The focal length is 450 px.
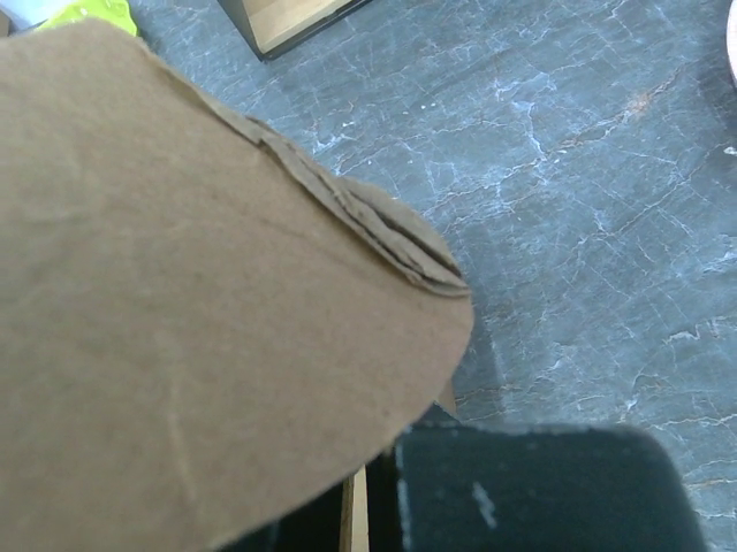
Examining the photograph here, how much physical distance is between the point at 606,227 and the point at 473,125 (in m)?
0.109

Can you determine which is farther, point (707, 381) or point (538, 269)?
point (538, 269)

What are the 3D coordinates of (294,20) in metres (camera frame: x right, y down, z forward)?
(-0.061, -0.217, 0.376)

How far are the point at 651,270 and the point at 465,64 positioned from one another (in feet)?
0.618

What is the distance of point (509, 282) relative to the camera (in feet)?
0.861

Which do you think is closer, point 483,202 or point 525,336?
point 525,336

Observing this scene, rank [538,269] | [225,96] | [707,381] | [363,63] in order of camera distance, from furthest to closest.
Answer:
[225,96] → [363,63] → [538,269] → [707,381]

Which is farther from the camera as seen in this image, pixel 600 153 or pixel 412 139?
pixel 412 139

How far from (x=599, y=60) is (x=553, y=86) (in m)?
0.032

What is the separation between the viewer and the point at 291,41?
38.2 centimetres

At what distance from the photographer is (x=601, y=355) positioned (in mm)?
234

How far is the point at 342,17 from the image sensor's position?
0.378 m

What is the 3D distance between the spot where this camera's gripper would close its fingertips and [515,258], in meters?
0.151

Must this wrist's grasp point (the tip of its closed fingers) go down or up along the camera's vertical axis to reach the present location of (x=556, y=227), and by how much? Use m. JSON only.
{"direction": "up", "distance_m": 0.050}

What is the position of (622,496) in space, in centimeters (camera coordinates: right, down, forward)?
(1.8, 1.5, 3.1)

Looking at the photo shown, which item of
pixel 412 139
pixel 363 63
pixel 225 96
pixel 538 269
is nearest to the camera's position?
pixel 538 269

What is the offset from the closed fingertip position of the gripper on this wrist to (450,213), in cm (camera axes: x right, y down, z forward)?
(5.6, -6.2, 14.0)

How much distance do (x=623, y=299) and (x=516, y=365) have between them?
0.067 meters

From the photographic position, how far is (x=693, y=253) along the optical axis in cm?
23.5

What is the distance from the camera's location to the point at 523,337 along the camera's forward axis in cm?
25.0

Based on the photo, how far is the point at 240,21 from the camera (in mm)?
367

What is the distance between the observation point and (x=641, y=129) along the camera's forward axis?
264 millimetres

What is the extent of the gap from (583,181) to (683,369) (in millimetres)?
116

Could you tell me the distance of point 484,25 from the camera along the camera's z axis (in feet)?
1.071

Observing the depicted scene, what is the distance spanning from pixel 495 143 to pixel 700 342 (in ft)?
0.532

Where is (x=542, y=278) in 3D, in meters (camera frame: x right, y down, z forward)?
(0.101, 0.001, 0.257)

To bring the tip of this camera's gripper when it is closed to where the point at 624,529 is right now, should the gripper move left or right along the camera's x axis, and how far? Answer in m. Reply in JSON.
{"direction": "right", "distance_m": 0.019}
